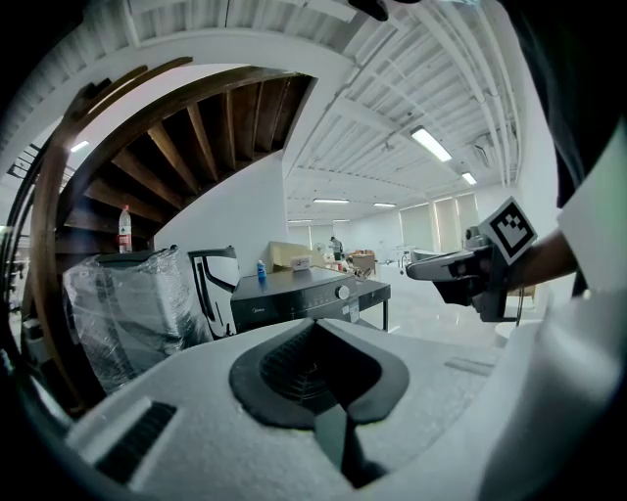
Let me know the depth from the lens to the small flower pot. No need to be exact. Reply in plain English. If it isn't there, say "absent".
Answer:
absent
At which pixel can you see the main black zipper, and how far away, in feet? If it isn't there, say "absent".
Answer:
absent
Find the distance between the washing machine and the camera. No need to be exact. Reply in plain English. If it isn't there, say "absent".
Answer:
The z-distance from the camera to the washing machine is 2 feet.
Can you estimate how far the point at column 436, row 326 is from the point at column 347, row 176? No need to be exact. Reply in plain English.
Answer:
The distance from the point at column 347, row 176 to the point at column 436, row 326 is 11 feet.
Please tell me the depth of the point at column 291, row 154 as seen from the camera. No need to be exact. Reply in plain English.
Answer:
From the lens, the point at column 291, row 154 is about 6 feet away.
